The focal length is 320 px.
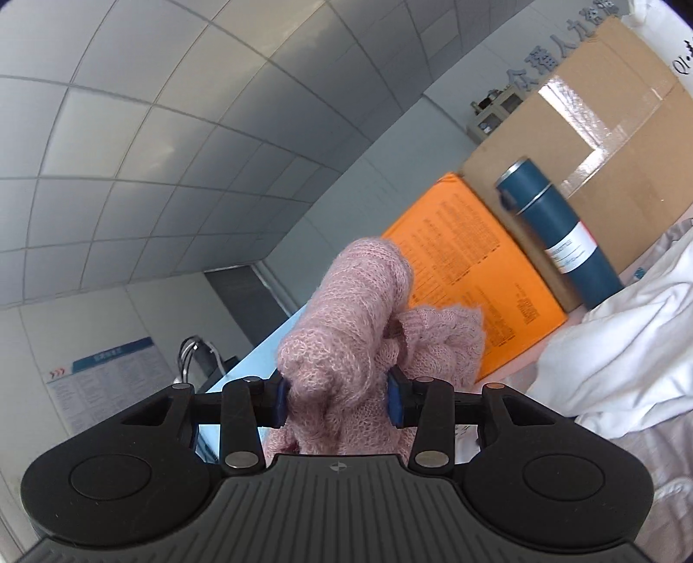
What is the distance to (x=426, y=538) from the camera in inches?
1.49

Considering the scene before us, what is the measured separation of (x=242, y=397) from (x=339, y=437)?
0.05 m

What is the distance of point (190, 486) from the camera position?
4.6 cm

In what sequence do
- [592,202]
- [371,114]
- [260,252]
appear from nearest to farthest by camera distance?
[592,202], [371,114], [260,252]

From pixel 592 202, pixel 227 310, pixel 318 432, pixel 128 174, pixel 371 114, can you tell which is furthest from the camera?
pixel 227 310

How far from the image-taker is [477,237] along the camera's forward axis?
0.42 m

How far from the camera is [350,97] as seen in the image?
2.62m

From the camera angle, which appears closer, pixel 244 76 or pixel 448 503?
pixel 448 503

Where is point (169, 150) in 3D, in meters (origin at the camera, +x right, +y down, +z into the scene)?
(-1.213, -0.960, 1.773)

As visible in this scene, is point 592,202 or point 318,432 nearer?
point 318,432

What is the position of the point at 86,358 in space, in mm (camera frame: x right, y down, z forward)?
(-2066, 509, 1873)

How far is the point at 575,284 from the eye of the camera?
0.32 metres

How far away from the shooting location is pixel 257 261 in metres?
4.53

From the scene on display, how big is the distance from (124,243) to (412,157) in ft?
10.50

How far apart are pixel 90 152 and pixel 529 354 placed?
212.6 centimetres

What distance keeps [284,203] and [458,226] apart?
11.496 ft

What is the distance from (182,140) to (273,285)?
283.7 centimetres

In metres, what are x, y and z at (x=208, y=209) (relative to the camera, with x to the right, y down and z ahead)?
(-1.306, -0.775, 2.711)

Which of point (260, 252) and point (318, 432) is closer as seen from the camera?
point (318, 432)

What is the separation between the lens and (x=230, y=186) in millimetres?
2658

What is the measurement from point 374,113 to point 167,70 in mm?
2429

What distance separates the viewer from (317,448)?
11.8 cm

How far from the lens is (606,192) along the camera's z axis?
0.31 m
